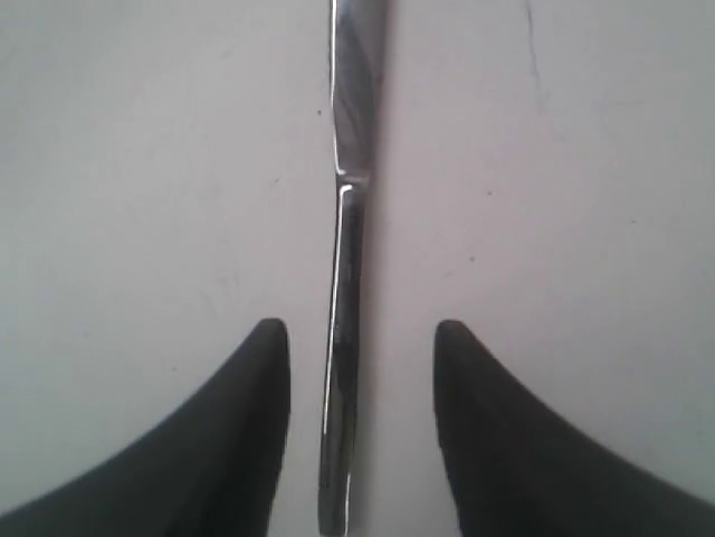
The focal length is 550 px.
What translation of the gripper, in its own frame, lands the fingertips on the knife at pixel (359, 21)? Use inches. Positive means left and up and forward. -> [-0.1, 3.0, 3.9]
